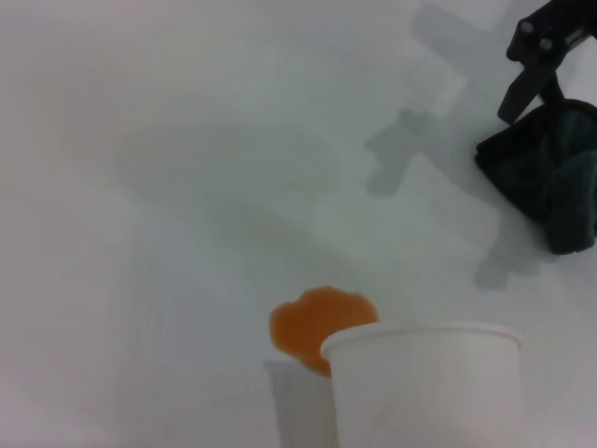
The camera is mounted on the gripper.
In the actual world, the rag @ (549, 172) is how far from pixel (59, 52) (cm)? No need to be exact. 25 cm
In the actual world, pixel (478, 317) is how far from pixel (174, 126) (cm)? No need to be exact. 17 cm
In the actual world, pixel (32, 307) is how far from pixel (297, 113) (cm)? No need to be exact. 16 cm
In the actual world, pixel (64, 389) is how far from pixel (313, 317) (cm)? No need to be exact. 10 cm
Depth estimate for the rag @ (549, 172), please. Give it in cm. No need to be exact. 29 cm
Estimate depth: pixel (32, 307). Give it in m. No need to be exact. 0.21 m
